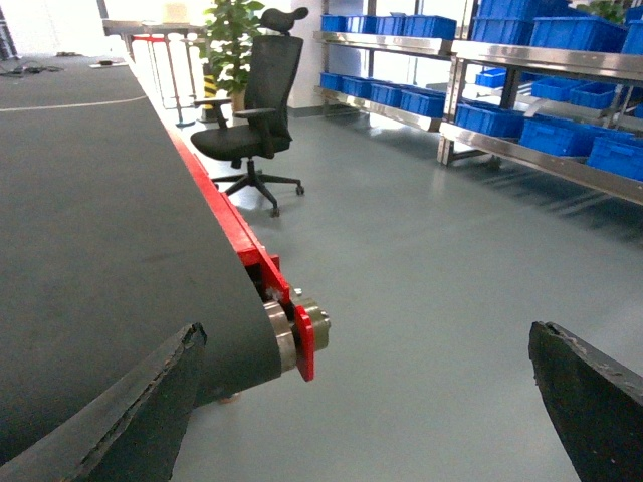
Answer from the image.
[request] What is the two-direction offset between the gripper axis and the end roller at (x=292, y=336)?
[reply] left: 2.1 inches / down: 9.5 inches
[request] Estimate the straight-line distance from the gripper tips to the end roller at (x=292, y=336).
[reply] approx. 14.4 inches
